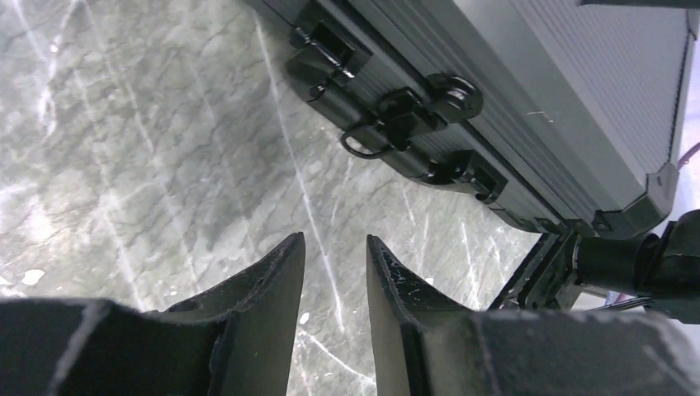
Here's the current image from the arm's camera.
- end effector to the latch seen at 385,125 axial: 78mm
- the latch seen at 385,125 left/right of gripper: Right
